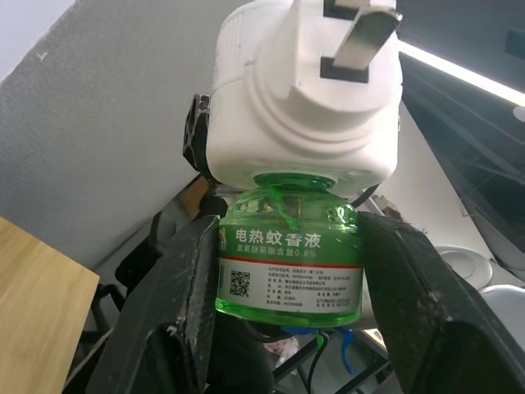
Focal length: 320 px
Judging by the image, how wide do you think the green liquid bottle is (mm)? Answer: approx. 39 millimetres
